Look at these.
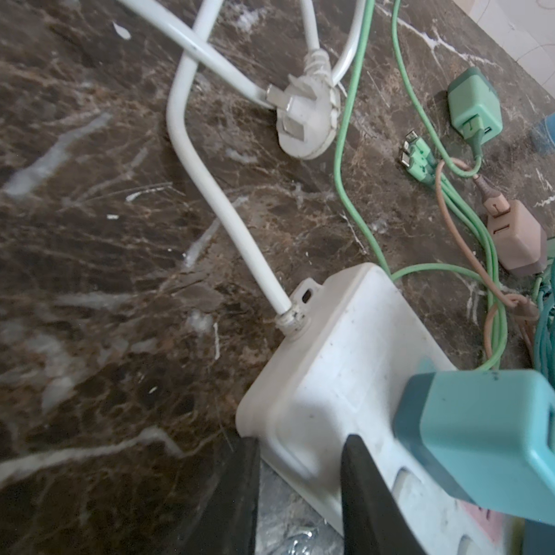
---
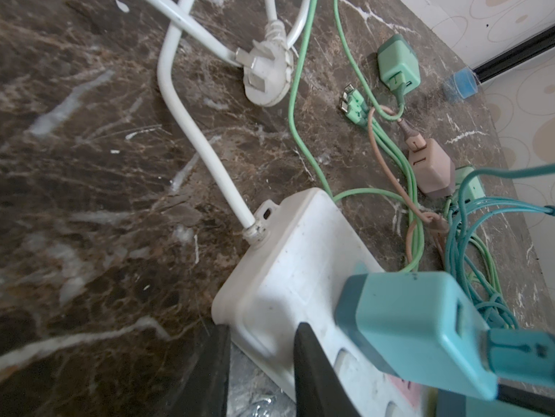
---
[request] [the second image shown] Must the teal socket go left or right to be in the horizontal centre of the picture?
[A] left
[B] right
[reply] A
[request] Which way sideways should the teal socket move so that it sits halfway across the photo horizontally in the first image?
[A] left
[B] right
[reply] A
